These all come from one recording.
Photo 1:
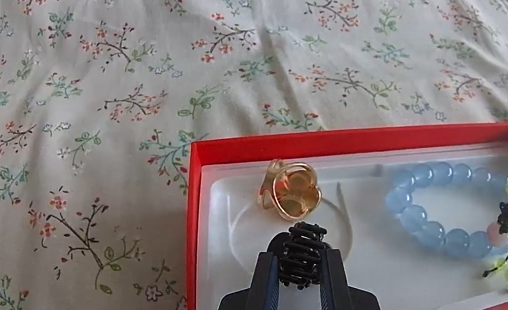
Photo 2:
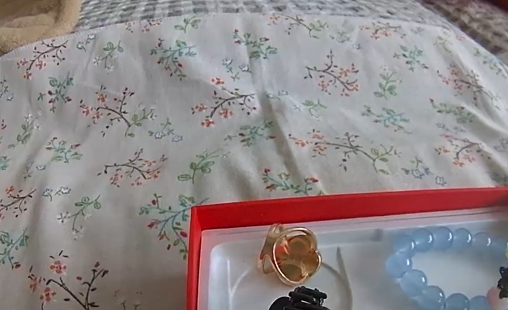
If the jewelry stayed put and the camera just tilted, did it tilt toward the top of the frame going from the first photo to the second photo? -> yes
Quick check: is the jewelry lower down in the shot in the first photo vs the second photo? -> no
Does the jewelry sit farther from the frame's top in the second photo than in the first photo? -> yes
